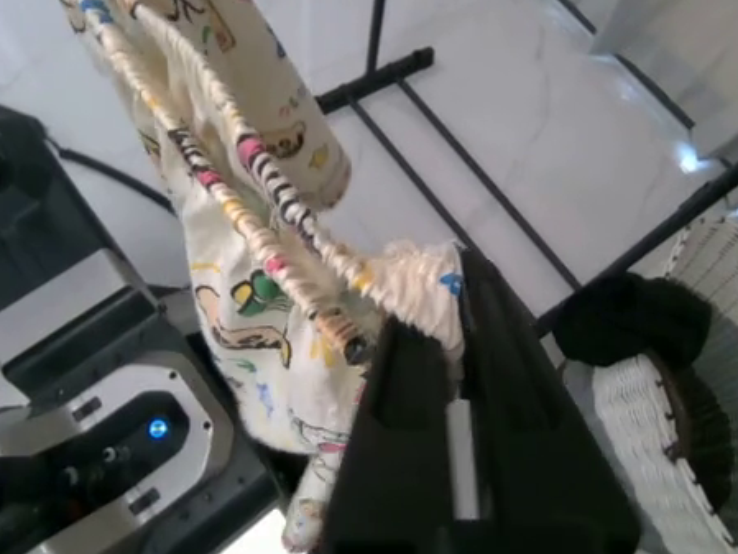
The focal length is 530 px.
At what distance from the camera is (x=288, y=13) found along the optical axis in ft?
4.584

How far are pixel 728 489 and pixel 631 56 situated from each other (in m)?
1.131

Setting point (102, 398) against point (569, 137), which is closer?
point (102, 398)

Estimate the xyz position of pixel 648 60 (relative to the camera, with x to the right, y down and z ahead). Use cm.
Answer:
(76.1, -59.2, 140.4)

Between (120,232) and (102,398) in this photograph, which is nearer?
(102,398)

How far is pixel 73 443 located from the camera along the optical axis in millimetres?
497

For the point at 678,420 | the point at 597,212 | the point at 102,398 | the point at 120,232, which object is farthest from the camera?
the point at 597,212

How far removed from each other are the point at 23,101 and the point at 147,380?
0.988 meters

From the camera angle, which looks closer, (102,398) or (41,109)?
(102,398)

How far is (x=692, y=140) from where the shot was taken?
1367 mm

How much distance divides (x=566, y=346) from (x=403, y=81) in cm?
86.8

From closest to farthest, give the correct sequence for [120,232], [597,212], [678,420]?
[678,420], [120,232], [597,212]

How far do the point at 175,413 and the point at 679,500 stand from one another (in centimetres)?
59.5

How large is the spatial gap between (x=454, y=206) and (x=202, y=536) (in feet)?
2.986

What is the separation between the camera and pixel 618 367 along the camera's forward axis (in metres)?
0.691

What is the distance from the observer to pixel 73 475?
47.2 cm

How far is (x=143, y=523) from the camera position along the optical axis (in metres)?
0.488

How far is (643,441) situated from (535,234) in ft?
2.087

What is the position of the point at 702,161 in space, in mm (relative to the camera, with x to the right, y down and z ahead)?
(879, -304, 1348)

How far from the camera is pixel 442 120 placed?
1326 millimetres

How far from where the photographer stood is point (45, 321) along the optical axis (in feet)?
1.726

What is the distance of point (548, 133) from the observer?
1.346 m

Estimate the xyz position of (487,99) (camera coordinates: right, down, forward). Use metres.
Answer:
(0.306, -0.459, 1.366)
